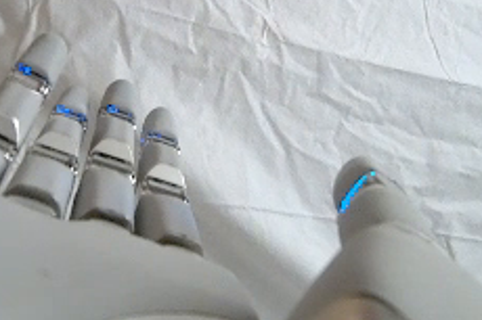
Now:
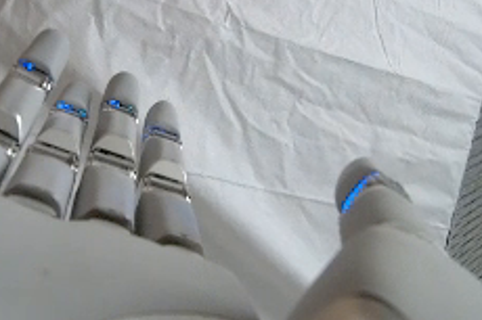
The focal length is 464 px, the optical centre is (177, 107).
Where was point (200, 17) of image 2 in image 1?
[234, 35]
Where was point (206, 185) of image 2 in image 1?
[249, 216]
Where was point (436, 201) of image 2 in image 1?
out of view
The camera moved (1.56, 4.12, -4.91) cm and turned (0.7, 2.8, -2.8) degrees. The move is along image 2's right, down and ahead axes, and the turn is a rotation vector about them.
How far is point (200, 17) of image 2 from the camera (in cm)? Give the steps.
Match in image 1: (234, 35)
Lens distortion: small, but non-square pixels can throw off triangulation
Depth by eye ≈ 64.8 cm
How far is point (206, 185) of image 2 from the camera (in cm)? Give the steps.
Match in image 1: (249, 216)
Lens distortion: small, but non-square pixels can throw off triangulation
Depth by eye ≈ 63.8 cm
